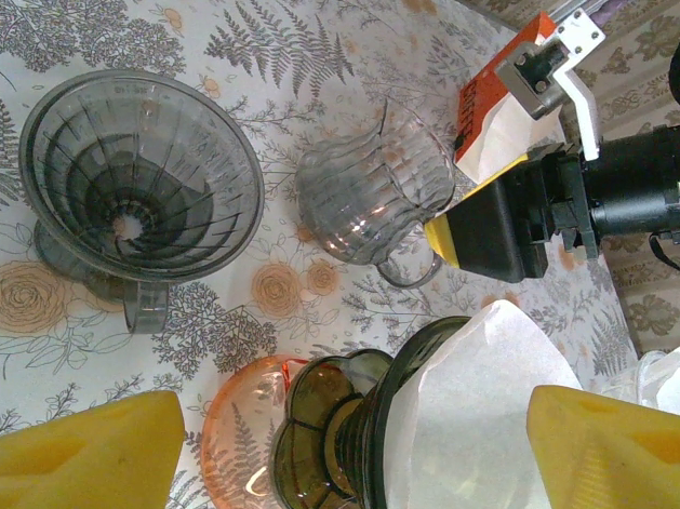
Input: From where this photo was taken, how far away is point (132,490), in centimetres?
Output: 7.5 centimetres
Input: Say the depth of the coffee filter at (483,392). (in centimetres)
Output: 17.9 centimetres
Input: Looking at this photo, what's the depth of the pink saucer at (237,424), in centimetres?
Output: 26.5 centimetres
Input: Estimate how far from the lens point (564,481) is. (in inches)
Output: 3.1 inches
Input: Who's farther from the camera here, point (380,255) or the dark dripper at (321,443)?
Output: point (380,255)
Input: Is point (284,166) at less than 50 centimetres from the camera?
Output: yes
